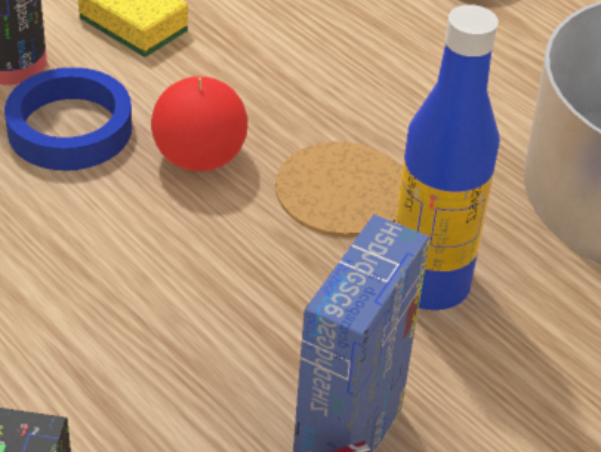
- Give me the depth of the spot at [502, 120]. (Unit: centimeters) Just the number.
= 111.4
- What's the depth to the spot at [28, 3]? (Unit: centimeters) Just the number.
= 107.1
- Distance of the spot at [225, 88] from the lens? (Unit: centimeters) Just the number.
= 102.4
